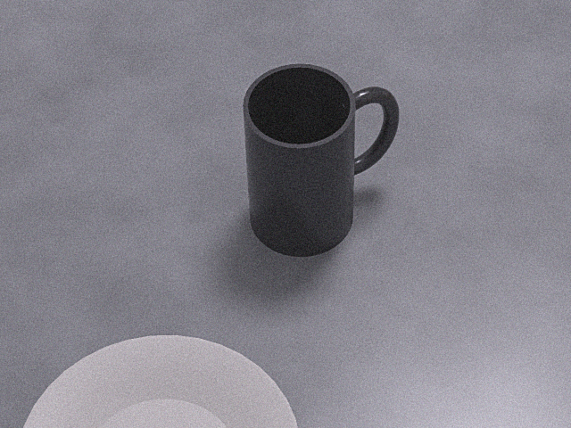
the spot at (305, 148) camera range: 93 centimetres
the mug at (311, 175) camera range: 95 centimetres
the spot at (454, 388) camera range: 96 centimetres
the spot at (107, 176) camera range: 106 centimetres
the spot at (103, 183) camera range: 106 centimetres
the spot at (232, 122) camera range: 109 centimetres
